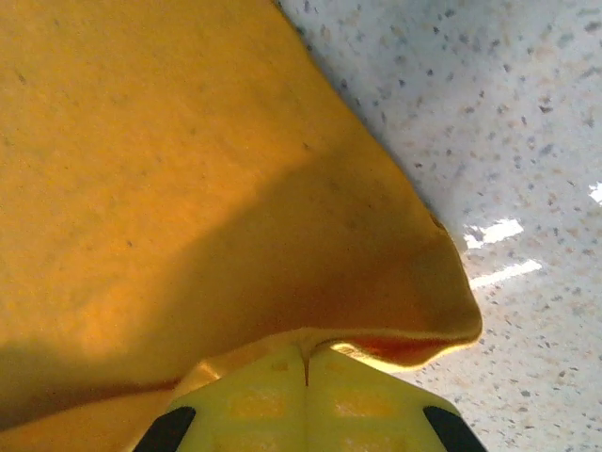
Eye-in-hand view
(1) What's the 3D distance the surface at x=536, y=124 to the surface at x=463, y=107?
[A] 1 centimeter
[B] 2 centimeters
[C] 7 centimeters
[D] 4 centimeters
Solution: [B]
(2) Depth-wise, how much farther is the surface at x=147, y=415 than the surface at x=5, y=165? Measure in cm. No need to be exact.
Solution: 4 centimeters
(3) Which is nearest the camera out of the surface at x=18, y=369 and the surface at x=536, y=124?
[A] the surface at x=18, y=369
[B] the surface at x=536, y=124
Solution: [B]
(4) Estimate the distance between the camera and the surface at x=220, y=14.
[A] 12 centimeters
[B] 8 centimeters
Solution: [A]
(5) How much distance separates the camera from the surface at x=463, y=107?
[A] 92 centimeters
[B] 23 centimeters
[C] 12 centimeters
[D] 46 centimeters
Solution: [C]
